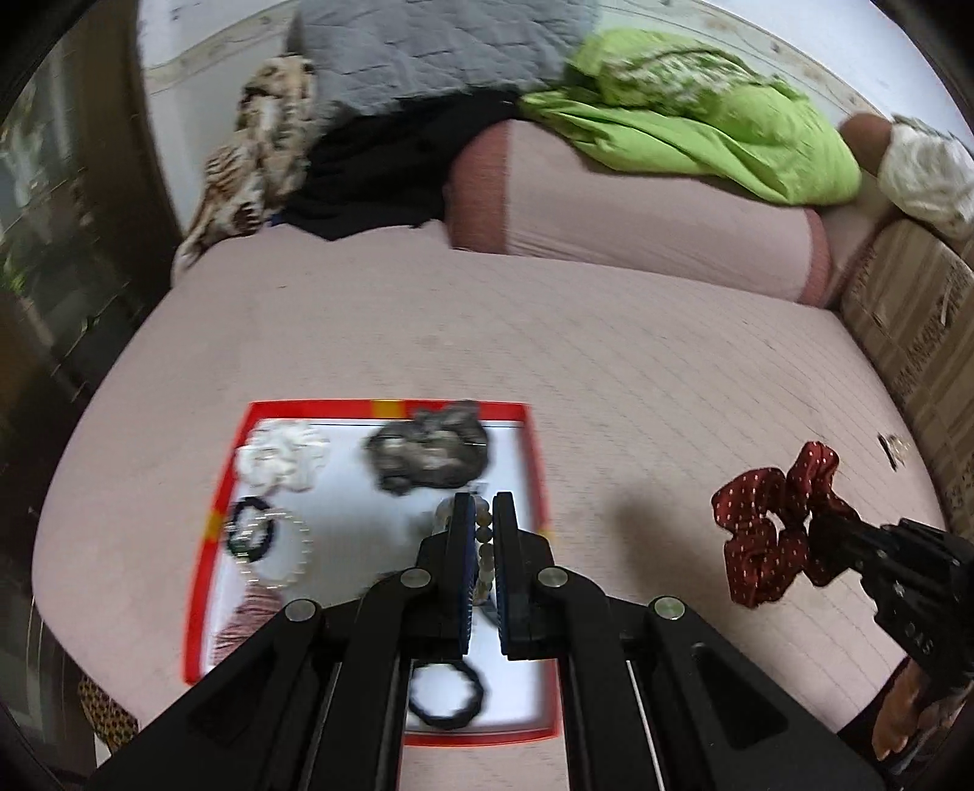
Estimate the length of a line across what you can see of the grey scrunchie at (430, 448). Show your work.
Real size ≈ 9.3 cm
Opposite edges: (370, 464), (488, 438)
Apparent size = √((488 − 370)² + (464 − 438)²) = 121 px
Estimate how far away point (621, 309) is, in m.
0.476
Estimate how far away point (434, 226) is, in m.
0.619
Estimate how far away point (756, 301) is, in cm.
53.4
